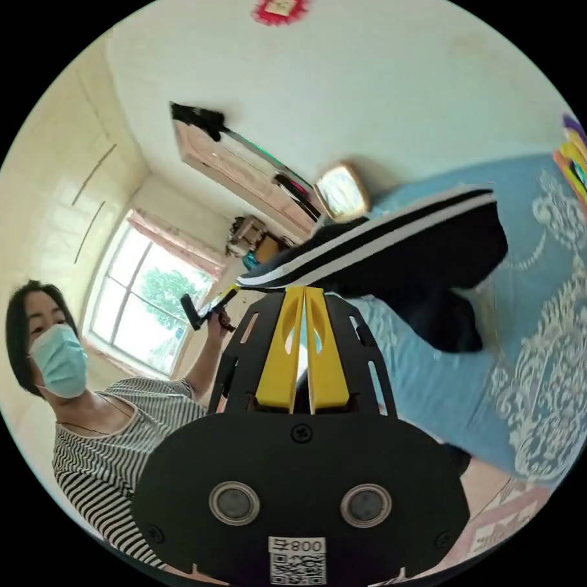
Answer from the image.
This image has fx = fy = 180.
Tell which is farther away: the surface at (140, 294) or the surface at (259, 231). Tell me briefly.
Probably the surface at (140, 294).
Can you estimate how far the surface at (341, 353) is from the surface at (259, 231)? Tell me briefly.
About 250.6 centimeters apart.
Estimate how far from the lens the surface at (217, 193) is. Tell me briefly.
That's 206.2 centimeters.
